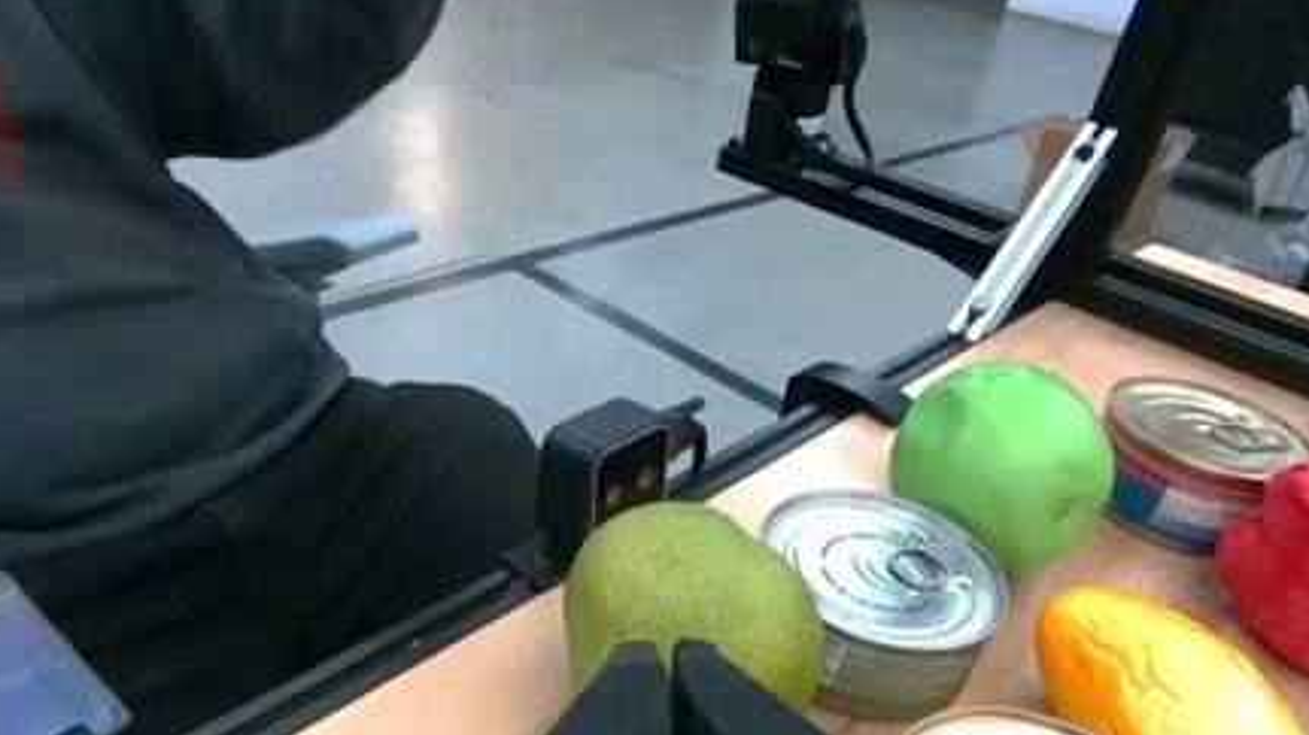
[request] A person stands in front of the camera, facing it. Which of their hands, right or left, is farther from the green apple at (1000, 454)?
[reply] right
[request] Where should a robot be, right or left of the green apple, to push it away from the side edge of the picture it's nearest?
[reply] right
